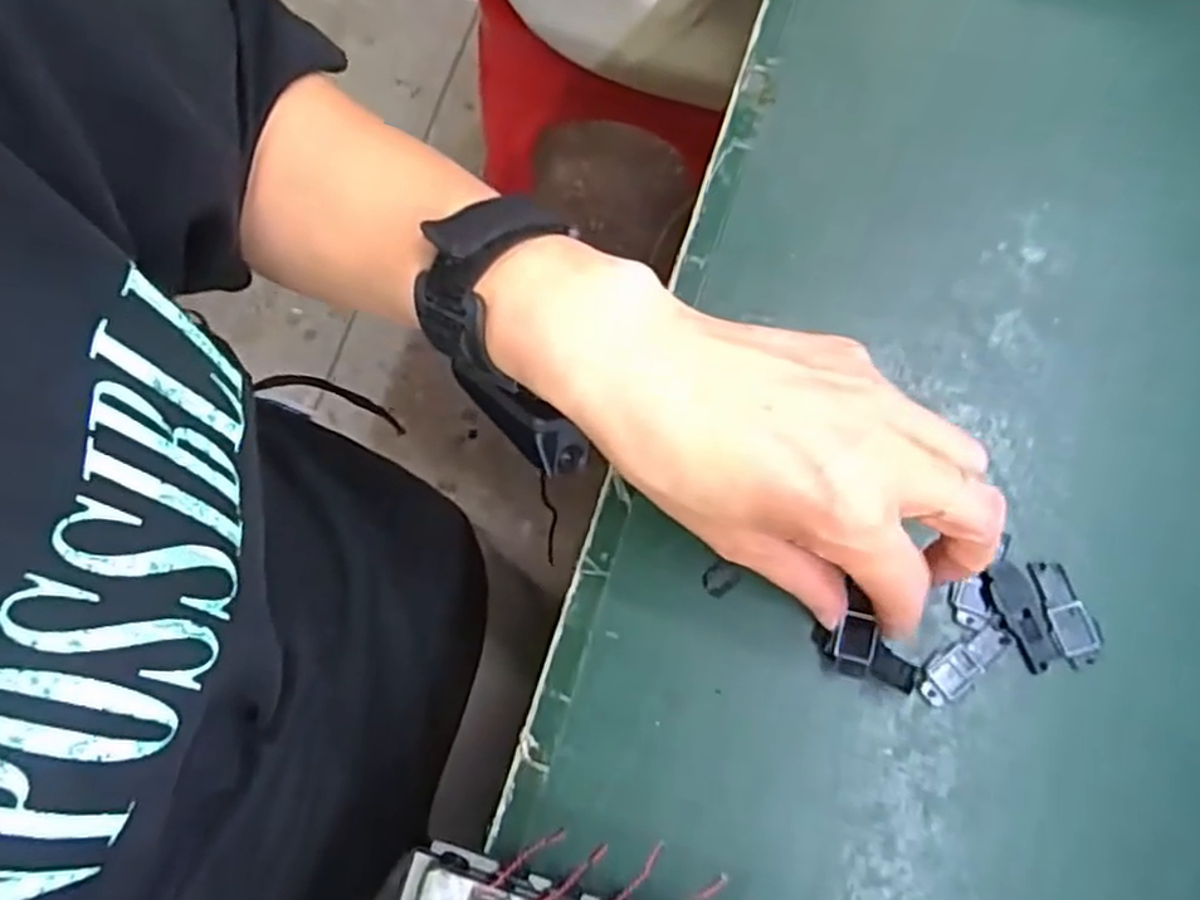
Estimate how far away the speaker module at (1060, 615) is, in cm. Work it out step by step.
Endpoints: (1044, 562), (1088, 664)
Physical size ≈ 4.1 cm
Size in the image = √((1088 - 1044)² + (664 - 562)²) = 111 px
Focal length ≈ 820 px
Distance = focal length · physical size / size in the image = 820 · 4.1 / 111 = 30.3 cm
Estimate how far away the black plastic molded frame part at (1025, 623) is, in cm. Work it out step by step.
Endpoints: (994, 563), (1050, 663)
Physical size ≈ 4.2 cm
Size in the image = √((1050 - 994)² + (663 - 563)²) = 115 px
Distance = focal length · physical size / size in the image = 820 · 4.2 / 115 = 29.9 cm
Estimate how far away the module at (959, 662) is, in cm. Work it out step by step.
Endpoints: (926, 702), (999, 629)
Physical size ≈ 3.8 cm
Size in the image = √((999 - 926)² + (702 - 629)²) = 103 px
Distance = focal length · physical size / size in the image = 820 · 3.8 / 103 = 30.3 cm
